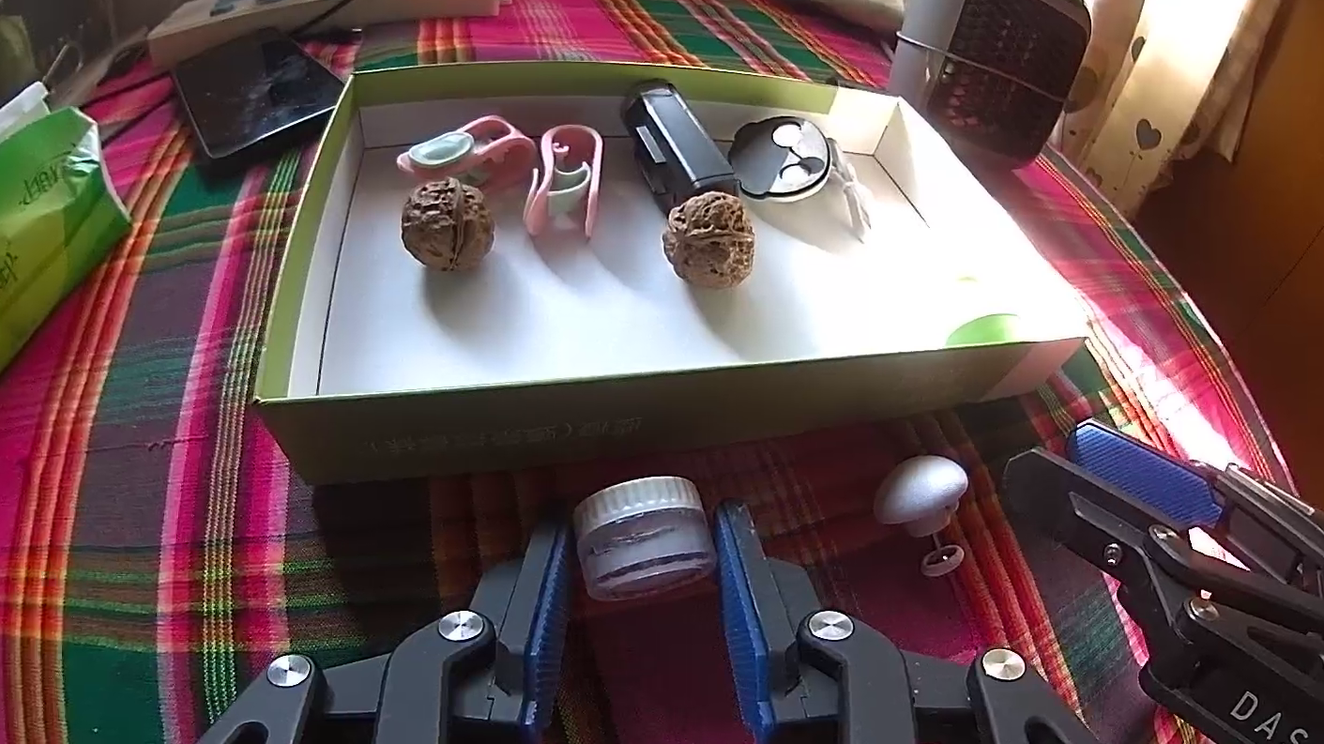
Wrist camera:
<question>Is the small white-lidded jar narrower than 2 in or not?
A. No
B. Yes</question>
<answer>B.</answer>
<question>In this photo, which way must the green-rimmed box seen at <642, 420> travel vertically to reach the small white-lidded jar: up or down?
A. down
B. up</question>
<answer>A.</answer>
